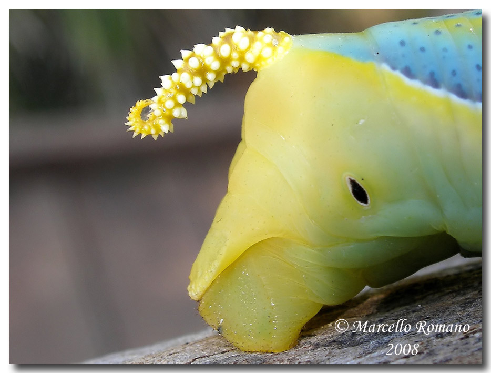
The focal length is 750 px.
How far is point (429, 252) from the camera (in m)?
0.056
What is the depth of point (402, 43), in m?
0.049
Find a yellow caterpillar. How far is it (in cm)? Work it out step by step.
Pixel: (334, 165)
Endpoints: (200, 310), (478, 10)
Span in the image = sqrt((478 - 200)^2 + (310 - 10)^2) = 409 px
Physical span ≈ 2.7 cm
Depth = focal length * physical span / span in the image = 750 * 2.7 / 409 = 5.0 cm
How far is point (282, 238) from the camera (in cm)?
5.2
